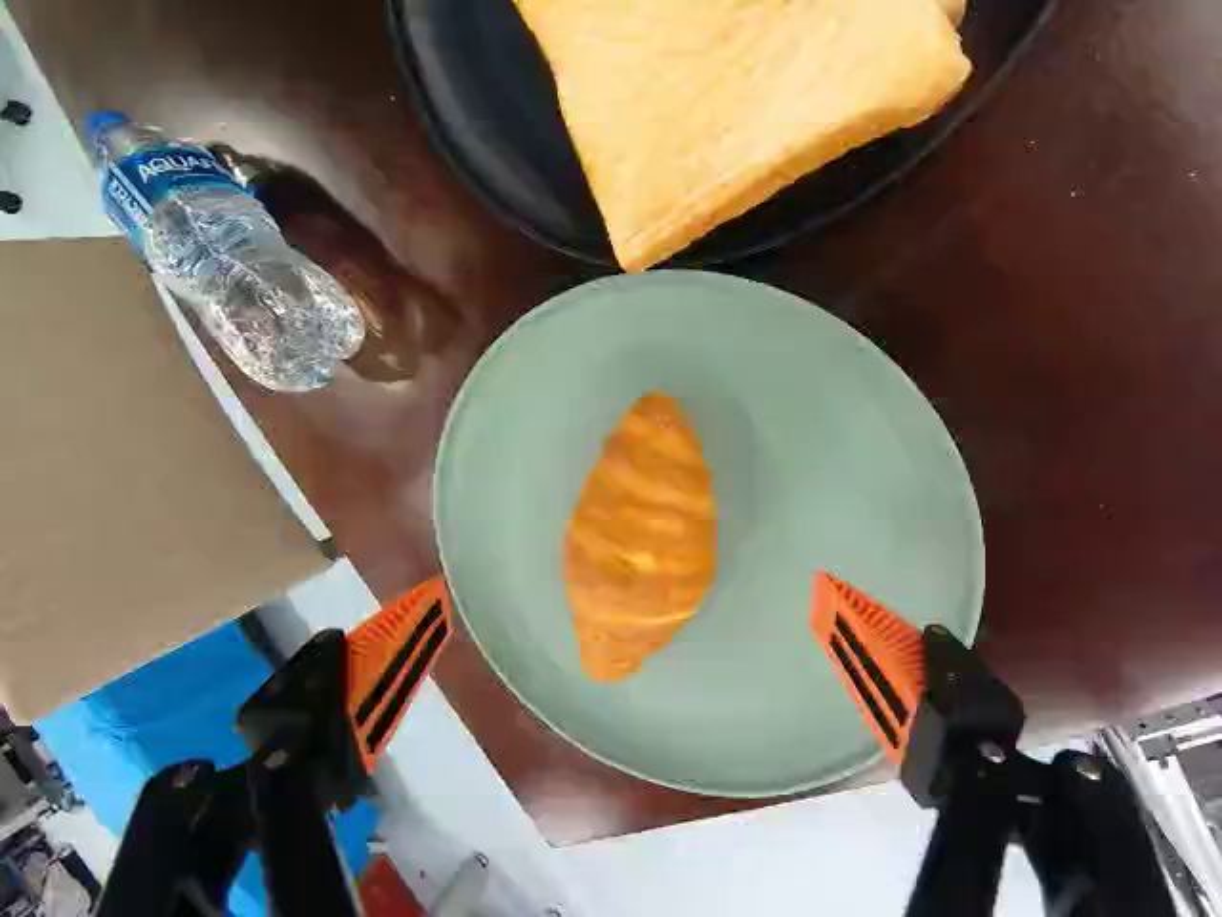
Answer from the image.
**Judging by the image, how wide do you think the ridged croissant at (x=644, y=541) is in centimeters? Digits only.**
6.6

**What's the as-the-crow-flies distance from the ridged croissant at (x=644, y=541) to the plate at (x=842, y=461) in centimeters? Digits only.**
8.7

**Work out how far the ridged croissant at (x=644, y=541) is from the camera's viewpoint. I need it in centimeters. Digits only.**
18.5

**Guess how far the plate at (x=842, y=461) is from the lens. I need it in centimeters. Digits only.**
18.5

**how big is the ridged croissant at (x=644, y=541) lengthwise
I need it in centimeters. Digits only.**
12.7

